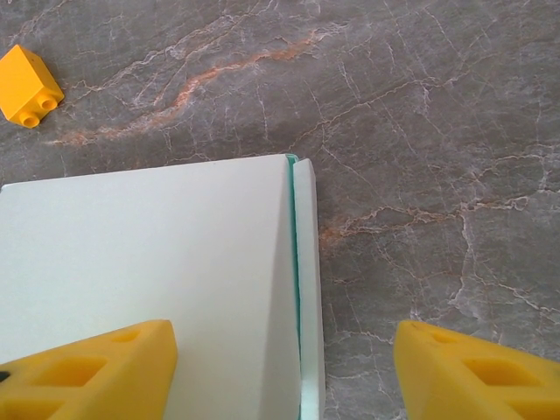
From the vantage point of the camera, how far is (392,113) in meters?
0.165

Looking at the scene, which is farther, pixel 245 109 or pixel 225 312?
pixel 245 109

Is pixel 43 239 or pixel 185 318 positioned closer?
pixel 185 318

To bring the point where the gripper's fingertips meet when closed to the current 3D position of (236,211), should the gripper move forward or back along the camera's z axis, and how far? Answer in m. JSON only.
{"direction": "forward", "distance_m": 0.029}

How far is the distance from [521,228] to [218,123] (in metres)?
0.154

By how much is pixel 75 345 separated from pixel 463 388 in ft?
0.259

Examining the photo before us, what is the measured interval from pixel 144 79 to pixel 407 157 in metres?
0.156

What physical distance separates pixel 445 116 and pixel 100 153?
0.191 metres

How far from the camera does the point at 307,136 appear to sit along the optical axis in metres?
0.174

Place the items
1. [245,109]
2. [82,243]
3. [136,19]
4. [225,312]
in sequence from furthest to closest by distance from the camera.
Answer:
1. [136,19]
2. [245,109]
3. [82,243]
4. [225,312]

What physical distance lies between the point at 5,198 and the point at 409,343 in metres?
0.181

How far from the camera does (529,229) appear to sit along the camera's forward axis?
0.145 m

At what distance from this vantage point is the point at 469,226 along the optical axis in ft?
0.495

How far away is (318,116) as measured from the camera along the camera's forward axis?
173 millimetres

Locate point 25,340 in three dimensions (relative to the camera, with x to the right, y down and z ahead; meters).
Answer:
(-0.084, 0.043, 0.110)

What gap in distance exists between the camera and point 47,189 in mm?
154

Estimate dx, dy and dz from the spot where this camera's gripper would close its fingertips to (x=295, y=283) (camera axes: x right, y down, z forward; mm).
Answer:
(4, -8, 29)

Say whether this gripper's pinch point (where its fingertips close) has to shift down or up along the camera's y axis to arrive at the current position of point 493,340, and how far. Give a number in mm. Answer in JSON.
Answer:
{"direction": "down", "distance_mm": 22}

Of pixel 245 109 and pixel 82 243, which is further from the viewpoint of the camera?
pixel 245 109

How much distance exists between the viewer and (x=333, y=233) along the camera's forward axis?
0.165 m

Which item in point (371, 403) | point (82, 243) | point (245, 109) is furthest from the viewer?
point (245, 109)

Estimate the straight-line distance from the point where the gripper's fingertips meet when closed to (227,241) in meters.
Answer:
0.038

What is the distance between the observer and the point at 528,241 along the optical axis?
0.475ft

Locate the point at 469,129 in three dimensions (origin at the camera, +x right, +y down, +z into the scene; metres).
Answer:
(0.085, -0.036, 0.156)

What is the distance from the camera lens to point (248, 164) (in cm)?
13.5

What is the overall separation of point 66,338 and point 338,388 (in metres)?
0.114

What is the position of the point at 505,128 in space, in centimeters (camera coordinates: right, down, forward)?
(10.0, -3.5, 15.2)
